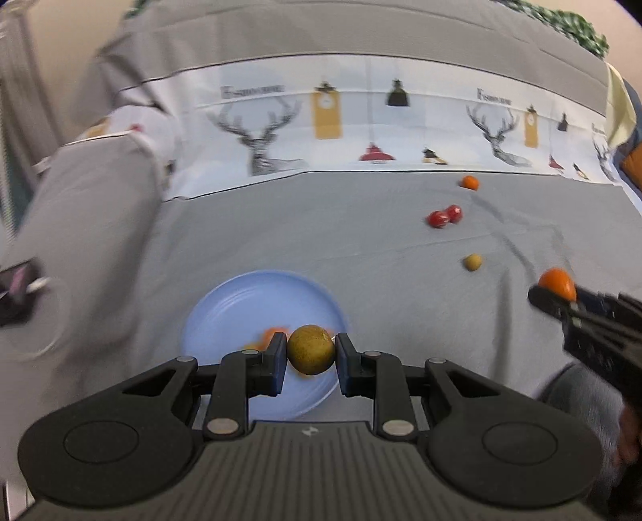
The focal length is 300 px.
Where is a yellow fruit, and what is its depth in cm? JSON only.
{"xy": [311, 348], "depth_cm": 12.7}
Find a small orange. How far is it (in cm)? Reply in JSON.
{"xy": [553, 279], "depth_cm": 18.6}
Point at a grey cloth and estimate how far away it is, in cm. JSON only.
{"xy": [90, 217], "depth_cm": 29.8}
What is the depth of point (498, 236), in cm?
46.8
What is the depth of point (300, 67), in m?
0.527
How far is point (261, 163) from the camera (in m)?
0.603
